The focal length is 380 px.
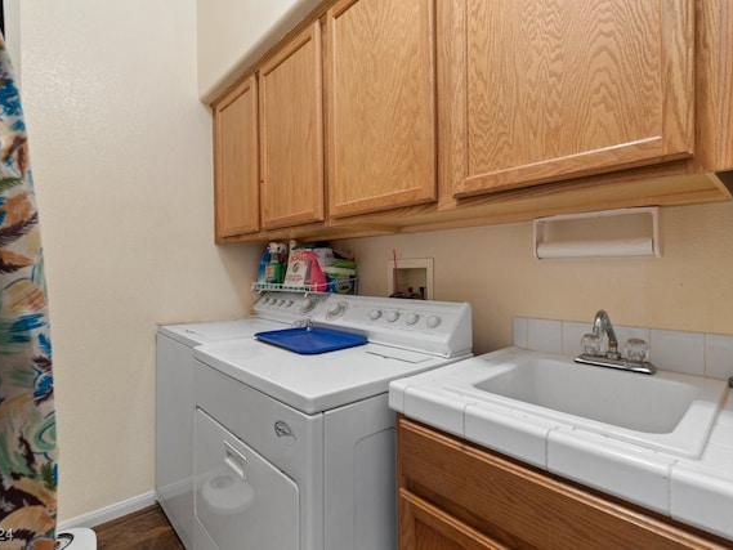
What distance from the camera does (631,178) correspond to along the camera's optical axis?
759 millimetres

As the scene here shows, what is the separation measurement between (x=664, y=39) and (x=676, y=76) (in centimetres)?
8

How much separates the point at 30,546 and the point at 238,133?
1799 mm

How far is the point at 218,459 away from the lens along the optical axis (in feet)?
3.96

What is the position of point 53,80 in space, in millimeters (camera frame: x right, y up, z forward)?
(-1447, 898, 1680)

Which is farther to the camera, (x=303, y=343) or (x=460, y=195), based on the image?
(x=303, y=343)

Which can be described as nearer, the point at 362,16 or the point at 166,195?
the point at 362,16

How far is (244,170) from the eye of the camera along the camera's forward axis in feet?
6.24

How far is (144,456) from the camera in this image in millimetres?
1903

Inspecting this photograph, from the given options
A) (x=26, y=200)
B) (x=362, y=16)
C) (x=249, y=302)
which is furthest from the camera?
(x=249, y=302)

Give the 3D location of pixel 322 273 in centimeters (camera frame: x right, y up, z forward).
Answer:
(-22, 1, 182)

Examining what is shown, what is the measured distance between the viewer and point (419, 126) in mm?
1086

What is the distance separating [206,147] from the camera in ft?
7.00

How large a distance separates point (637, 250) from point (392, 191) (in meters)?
0.69

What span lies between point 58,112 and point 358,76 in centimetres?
148

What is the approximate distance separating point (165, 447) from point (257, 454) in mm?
1102

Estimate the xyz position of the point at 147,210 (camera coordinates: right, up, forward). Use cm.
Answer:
(-115, 34, 193)

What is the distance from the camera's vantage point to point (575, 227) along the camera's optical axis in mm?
1197

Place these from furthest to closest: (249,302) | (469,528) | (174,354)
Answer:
1. (249,302)
2. (174,354)
3. (469,528)

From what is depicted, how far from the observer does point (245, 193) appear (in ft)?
6.20

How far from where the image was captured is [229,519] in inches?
45.7

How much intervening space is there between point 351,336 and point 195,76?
5.75 ft

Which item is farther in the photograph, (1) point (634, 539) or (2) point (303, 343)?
(2) point (303, 343)
